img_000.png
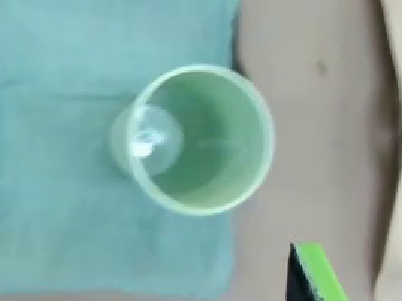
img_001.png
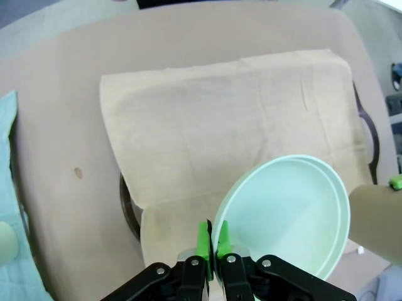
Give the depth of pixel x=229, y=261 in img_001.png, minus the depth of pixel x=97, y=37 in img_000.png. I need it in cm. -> -35.5 centimeters
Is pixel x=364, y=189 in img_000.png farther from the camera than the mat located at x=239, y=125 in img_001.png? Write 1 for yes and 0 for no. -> 1
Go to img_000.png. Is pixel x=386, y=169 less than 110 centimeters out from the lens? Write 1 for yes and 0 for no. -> 1
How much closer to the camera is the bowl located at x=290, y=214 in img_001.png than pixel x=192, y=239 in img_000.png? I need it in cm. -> 32.3 centimeters
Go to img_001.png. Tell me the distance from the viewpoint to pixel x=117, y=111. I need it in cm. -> 28.0 centimeters
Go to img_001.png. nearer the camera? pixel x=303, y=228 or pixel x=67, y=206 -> pixel x=303, y=228
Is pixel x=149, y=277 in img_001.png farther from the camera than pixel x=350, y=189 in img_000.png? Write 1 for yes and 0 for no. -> 0
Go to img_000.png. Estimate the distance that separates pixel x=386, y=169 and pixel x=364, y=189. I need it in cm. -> 4.2 centimeters
